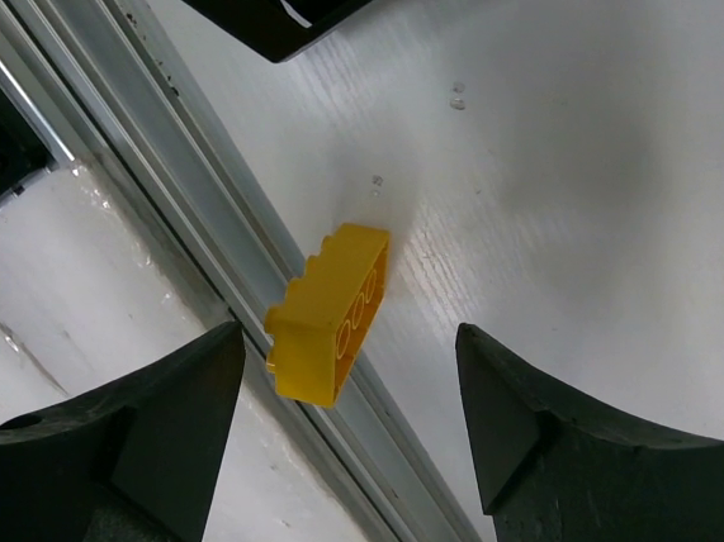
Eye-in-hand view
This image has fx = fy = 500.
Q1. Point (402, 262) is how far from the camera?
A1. 0.195 m

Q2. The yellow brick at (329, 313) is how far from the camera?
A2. 0.147 m

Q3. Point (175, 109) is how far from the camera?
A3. 0.200 m

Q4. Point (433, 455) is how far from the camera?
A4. 0.247 m

